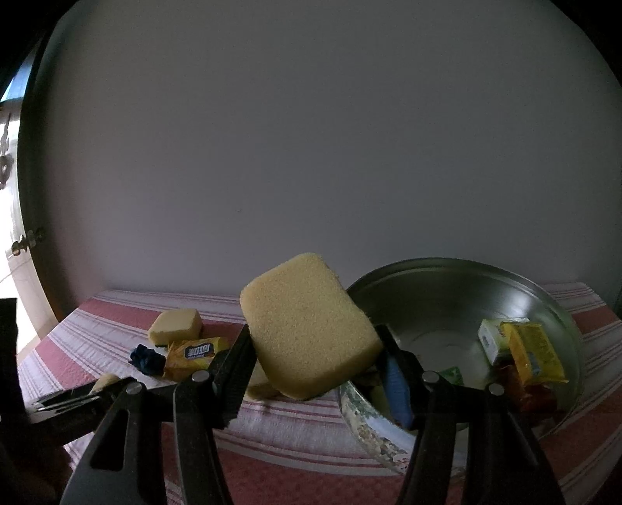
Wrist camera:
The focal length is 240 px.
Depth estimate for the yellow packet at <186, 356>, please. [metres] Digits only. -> 0.224
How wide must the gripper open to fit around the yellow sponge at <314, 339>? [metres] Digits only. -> 0.051
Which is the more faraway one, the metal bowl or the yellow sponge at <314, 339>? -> metal bowl
